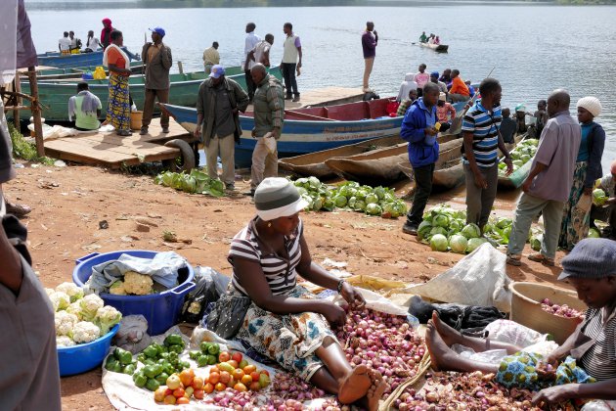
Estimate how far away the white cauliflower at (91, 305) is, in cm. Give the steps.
Endpoints: (91, 293), (91, 320)
True size: about 15.7 cm
Apparent size = 320 - 293 = 27 px
Focal length: about 670 px
Distance from the camera = focal length * true size / apparent size = 670 * 15.7 / 27 = 389.6 cm
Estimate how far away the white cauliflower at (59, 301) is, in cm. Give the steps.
Endpoints: (48, 297), (69, 297)
True size: about 12.5 cm
Apparent size = 69 - 48 = 21 px
Distance from the camera = focal length * true size / apparent size = 670 * 12.5 / 21 = 398.8 cm
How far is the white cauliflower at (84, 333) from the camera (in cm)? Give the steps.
Endpoints: (72, 332), (100, 332)
True size: about 16.1 cm
Apparent size = 100 - 72 = 28 px
Distance from the camera = focal length * true size / apparent size = 670 * 16.1 / 28 = 385.3 cm
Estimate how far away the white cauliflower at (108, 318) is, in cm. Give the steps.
Endpoints: (100, 332), (121, 314)
True size: about 16.7 cm
Apparent size = sqrt((121 - 100)^2 + (332 - 314)^2) = 28 px
Distance from the camera = focal length * true size / apparent size = 670 * 16.7 / 28 = 399.6 cm
